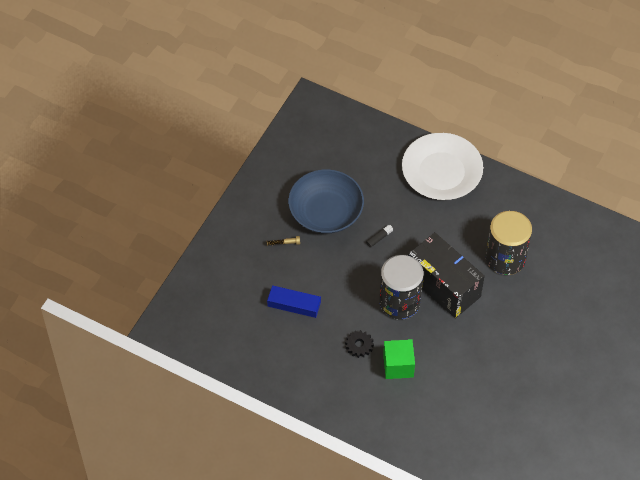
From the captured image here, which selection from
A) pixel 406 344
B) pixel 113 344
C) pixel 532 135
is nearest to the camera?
pixel 113 344

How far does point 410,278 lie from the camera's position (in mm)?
2980

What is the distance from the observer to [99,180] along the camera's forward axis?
14.143ft

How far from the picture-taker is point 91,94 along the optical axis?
4.45 metres

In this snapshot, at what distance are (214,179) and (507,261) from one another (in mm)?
1398

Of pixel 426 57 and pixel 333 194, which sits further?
pixel 426 57

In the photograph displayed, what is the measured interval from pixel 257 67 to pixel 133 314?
799mm

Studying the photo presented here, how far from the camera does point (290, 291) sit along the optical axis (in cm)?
306.5

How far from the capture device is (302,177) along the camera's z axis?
3.18 metres

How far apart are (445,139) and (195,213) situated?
3.791 ft

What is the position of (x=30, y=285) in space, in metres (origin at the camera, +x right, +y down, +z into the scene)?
(-0.704, 0.111, 4.149)

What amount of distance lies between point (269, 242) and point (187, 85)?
142.0 centimetres

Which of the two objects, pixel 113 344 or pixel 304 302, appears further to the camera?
pixel 304 302

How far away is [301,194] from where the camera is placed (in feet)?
10.46

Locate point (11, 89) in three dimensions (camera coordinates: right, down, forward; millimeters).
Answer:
(-806, -393, 4461)

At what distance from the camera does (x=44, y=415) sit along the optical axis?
3965 mm

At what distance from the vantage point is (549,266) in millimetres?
3122
